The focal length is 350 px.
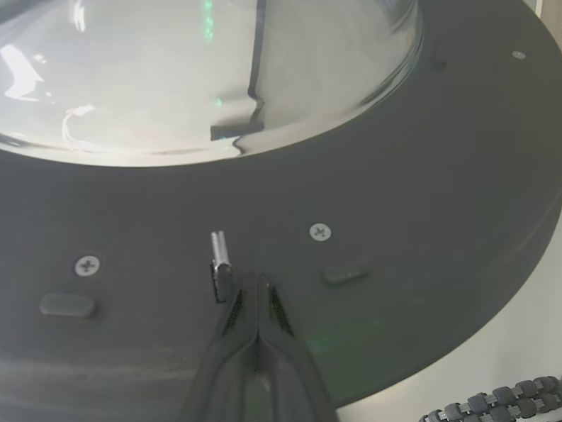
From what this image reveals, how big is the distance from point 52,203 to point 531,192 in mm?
168

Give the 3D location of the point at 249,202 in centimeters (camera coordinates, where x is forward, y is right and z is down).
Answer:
(12.1, -1.1, -0.3)

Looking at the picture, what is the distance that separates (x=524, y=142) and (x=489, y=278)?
2.51 inches

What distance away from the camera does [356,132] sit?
14.4 centimetres

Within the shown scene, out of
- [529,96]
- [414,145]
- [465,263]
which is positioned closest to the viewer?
[465,263]

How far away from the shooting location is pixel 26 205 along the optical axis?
0.358 feet

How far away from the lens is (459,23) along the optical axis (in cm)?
18.5

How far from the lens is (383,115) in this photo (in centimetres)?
15.0

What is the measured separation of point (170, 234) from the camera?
109 mm

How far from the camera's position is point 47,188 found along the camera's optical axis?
114 mm

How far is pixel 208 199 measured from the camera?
12.0 centimetres

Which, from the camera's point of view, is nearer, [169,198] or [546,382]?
[169,198]

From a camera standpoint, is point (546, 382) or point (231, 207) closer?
point (231, 207)

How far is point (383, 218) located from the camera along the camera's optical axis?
0.122m

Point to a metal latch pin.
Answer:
[218,247]

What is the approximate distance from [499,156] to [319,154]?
6.9cm

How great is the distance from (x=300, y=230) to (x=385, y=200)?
33 mm

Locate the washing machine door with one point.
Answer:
(220, 206)

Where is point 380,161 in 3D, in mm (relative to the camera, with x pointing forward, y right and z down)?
(136, 37, -18)
